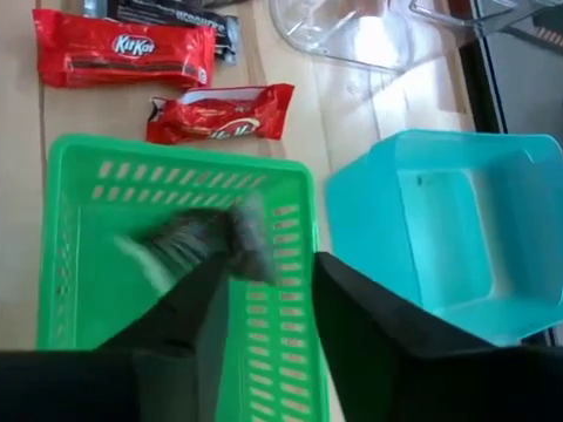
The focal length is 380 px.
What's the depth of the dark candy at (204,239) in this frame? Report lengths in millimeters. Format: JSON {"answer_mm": 192}
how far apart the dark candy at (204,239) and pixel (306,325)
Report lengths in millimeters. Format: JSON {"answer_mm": 65}
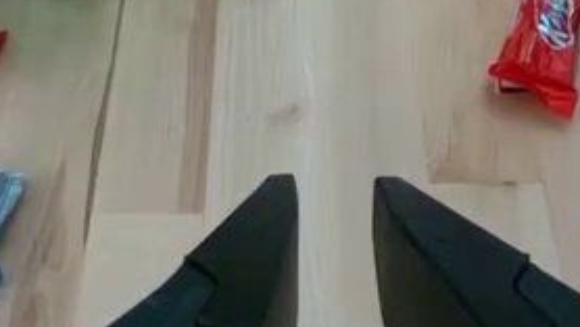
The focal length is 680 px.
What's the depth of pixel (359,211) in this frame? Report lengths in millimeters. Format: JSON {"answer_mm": 262}
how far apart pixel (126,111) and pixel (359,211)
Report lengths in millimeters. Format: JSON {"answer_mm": 104}
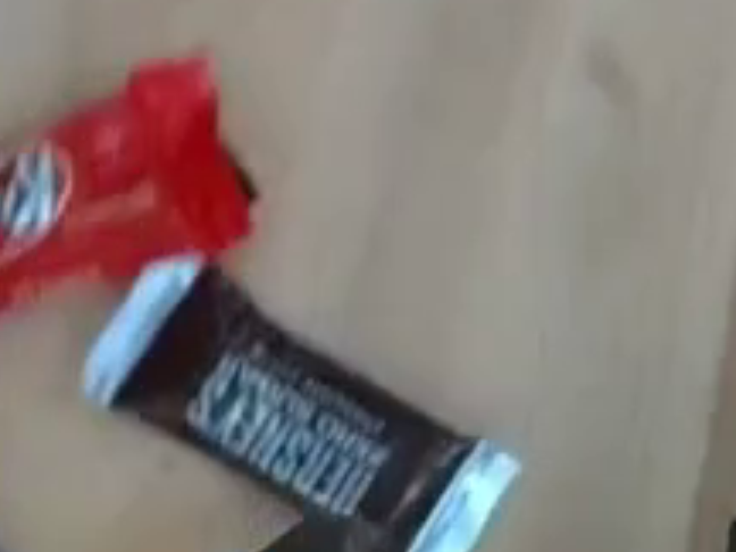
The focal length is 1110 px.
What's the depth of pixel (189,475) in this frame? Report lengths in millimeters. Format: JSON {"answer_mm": 202}
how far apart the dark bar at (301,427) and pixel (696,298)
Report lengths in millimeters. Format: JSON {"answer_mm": 82}
